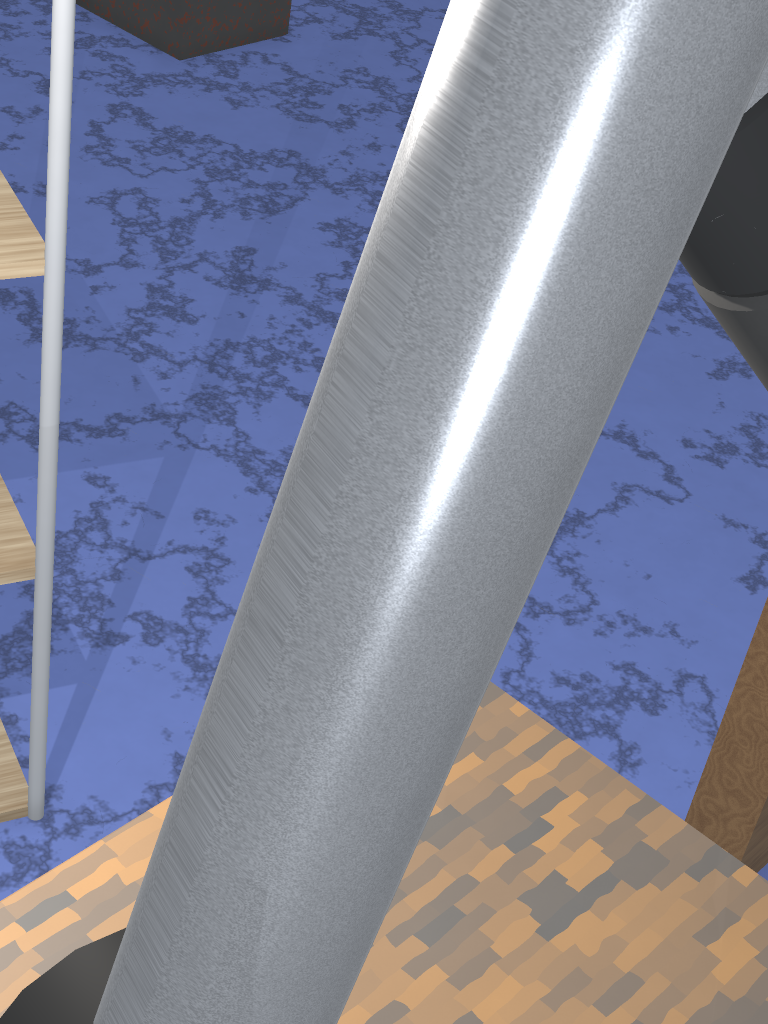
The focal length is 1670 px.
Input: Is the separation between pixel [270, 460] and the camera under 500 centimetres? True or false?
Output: true
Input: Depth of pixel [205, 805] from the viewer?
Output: 39 centimetres
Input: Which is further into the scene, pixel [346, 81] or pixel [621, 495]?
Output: pixel [346, 81]
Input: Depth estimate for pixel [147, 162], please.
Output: 292 centimetres
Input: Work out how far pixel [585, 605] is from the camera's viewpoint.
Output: 211 centimetres
